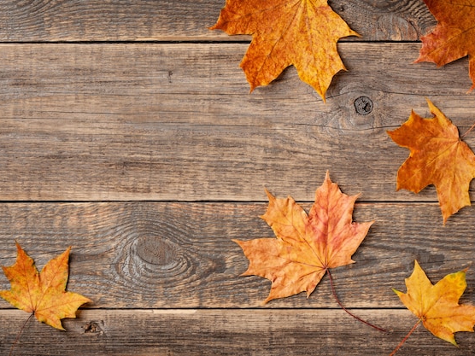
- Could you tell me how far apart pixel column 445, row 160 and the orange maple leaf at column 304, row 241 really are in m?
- 0.142 m
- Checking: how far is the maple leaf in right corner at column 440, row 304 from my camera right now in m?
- 0.708 m
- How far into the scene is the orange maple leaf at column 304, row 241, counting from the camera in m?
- 0.711 m
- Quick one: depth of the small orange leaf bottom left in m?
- 0.724 m
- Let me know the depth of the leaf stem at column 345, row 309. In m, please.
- 0.729 m
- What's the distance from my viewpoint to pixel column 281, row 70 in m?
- 0.712 m
